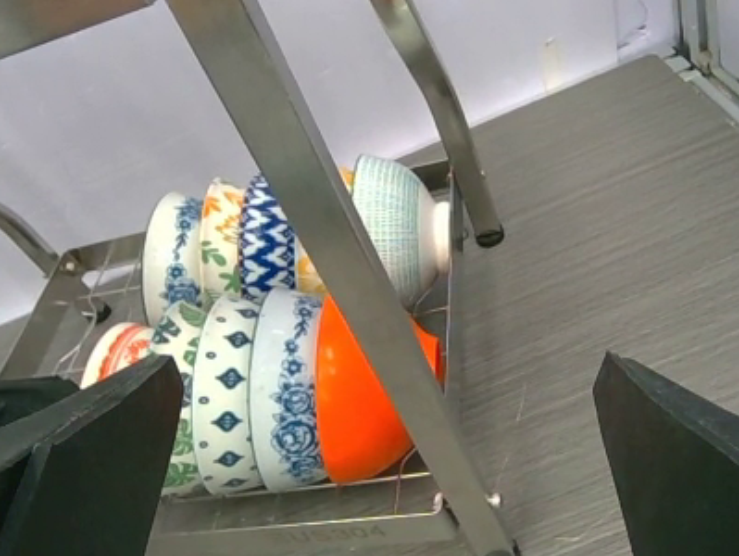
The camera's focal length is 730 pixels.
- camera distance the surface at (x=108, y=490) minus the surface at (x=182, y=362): -281 mm.
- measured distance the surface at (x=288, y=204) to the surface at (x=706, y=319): 330 mm.
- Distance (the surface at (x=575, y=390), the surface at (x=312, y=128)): 303 mm.
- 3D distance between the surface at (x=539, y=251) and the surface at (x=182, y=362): 281 mm.
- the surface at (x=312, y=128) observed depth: 211 mm.
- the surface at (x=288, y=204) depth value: 225 mm.
